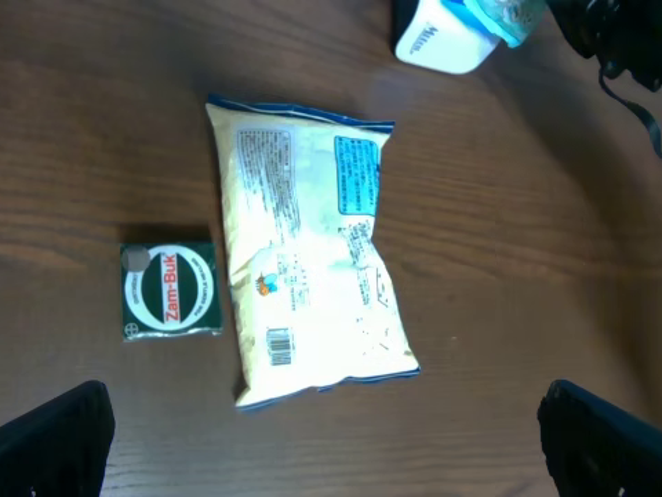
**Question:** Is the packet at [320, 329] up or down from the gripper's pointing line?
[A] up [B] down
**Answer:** [B]

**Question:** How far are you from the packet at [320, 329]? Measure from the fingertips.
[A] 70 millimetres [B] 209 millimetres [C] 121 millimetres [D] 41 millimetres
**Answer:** [B]

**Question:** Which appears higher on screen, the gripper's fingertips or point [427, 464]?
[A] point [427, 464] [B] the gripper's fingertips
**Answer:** [B]

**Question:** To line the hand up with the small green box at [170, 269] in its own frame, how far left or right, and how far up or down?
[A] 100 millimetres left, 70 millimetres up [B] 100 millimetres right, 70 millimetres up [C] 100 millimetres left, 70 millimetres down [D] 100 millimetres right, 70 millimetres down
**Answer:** [C]

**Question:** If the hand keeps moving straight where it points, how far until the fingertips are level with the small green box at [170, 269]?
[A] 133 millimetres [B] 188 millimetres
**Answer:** [B]

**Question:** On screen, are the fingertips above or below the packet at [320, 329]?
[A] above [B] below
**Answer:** [B]

